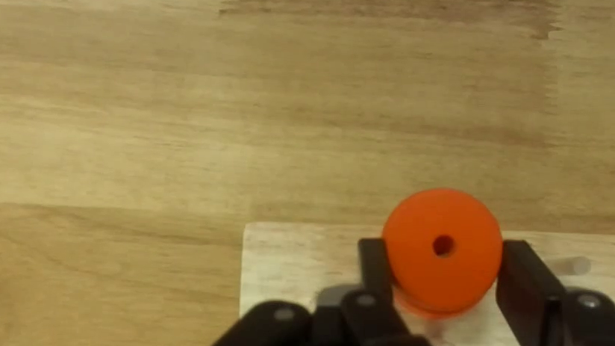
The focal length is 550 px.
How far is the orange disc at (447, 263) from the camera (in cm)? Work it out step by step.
True span ≈ 3.8 cm
Opposite edges: (431, 189), (459, 315)
Span in pixels = √((459 - 431)² + (315 - 189)²) = 129 px
Distance = focal length × true span / span in pixels = 550 × 3.8 / 129 = 16.2 cm
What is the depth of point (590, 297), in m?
0.126
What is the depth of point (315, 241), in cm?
20.2
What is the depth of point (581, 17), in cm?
22.2
